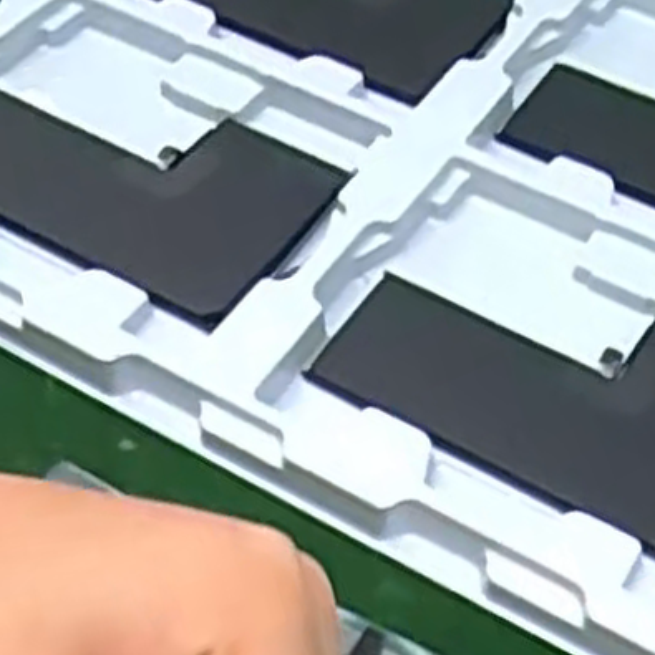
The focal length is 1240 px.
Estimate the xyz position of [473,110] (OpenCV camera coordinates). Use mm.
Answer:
(42, -62, 353)

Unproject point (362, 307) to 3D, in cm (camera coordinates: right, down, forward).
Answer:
(0.9, -0.5, 31.5)

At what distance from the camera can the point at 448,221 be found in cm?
33.6

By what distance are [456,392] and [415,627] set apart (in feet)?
0.193

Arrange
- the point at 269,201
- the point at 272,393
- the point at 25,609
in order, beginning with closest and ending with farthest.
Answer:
the point at 25,609, the point at 272,393, the point at 269,201

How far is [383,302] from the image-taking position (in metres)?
0.317

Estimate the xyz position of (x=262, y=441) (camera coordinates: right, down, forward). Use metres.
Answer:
(-0.014, 0.026, 0.282)

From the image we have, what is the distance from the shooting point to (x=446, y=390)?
0.296 m

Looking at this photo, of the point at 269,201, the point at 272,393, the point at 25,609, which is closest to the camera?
the point at 25,609

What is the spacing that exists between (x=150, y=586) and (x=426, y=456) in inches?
4.72

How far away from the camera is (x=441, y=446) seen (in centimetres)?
28.5

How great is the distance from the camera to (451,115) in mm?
350

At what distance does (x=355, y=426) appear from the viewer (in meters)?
0.286

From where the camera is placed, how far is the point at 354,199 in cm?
33.0

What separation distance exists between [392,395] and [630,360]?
60 millimetres

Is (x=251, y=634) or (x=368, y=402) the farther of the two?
(x=368, y=402)

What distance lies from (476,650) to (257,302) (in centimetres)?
9.9

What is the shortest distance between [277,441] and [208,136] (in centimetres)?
11.3

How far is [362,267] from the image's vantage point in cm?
32.2

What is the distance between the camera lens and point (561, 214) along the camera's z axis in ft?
1.086

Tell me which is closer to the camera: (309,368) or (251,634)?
(251,634)

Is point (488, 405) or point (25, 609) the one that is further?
point (488, 405)

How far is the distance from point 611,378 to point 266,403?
3.30 inches
